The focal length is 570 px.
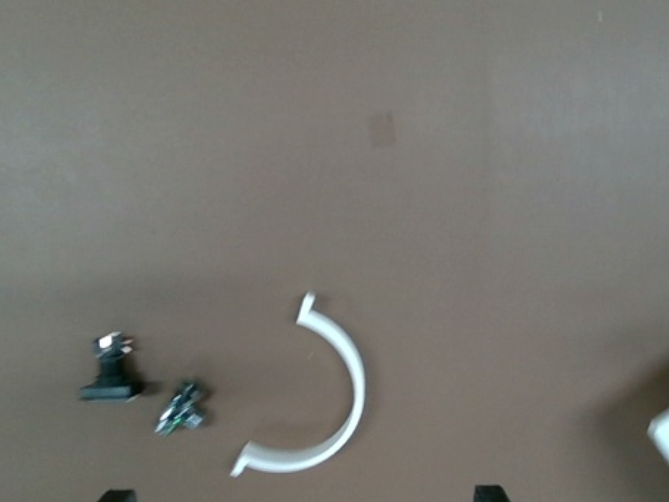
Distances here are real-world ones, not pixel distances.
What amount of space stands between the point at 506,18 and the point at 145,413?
503mm

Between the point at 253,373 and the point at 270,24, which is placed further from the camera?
the point at 253,373

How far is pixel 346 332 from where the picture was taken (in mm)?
544

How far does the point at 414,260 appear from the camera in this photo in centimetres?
53.3

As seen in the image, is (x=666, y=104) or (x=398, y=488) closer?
(x=666, y=104)

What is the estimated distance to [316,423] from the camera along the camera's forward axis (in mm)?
555

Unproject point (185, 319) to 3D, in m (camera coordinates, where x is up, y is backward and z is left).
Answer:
(-0.067, -0.550, 0.144)

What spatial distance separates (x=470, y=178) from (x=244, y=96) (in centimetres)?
21.8

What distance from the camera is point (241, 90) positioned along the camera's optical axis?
1.717 ft

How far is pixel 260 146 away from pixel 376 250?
0.469 feet

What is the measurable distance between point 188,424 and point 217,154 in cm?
26.3

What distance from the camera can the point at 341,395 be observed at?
1.808 ft

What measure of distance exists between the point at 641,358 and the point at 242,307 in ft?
1.268

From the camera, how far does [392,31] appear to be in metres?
0.511

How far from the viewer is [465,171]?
1.710 ft

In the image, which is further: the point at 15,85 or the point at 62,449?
the point at 62,449

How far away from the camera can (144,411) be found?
1.847ft

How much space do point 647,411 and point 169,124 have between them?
0.532 metres

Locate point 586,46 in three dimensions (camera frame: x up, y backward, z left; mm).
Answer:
(179, -504, -221)

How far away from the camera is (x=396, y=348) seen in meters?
0.543

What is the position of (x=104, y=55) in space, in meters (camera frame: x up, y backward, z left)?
(0.176, -0.526, 0.207)
